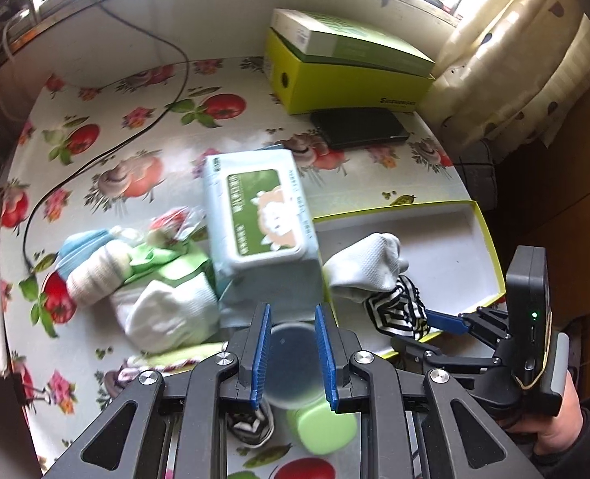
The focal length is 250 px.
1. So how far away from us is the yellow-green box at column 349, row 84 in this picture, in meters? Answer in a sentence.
The depth of the yellow-green box at column 349, row 84 is 0.319 meters.
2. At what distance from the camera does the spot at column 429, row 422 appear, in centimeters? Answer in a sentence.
The z-distance from the camera to the spot at column 429, row 422 is 5.3 centimeters.
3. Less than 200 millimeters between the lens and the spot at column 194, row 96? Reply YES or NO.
NO.
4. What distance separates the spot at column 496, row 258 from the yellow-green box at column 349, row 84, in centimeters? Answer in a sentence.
The Euclidean distance from the spot at column 496, row 258 to the yellow-green box at column 349, row 84 measures 34.4 centimeters.
